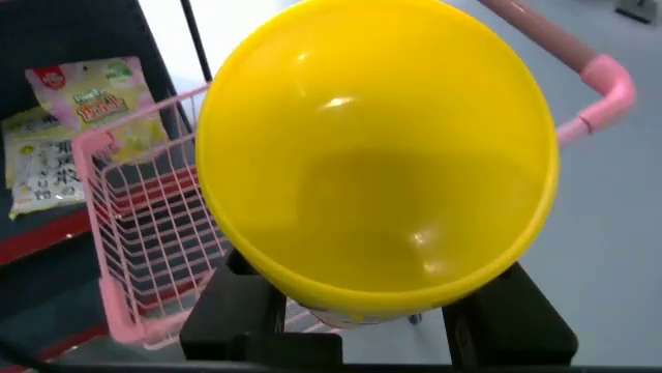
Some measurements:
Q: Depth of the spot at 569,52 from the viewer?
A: 389 millimetres.
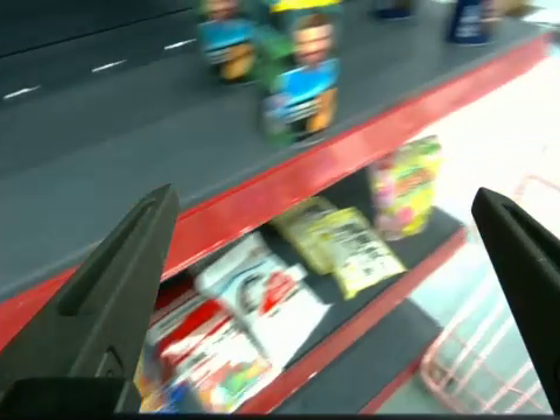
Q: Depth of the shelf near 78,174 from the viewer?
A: 361 millimetres.
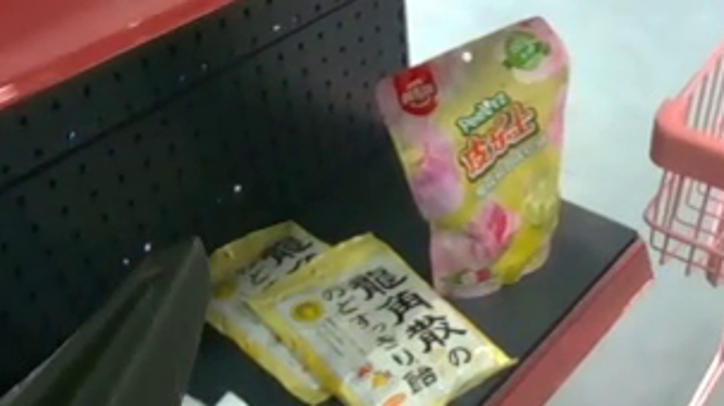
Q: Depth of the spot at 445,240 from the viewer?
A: 639 millimetres.
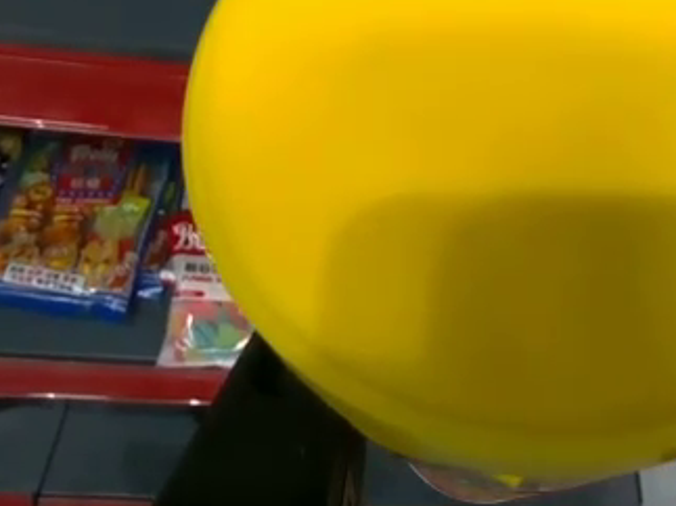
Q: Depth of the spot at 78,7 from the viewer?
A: 375 millimetres.
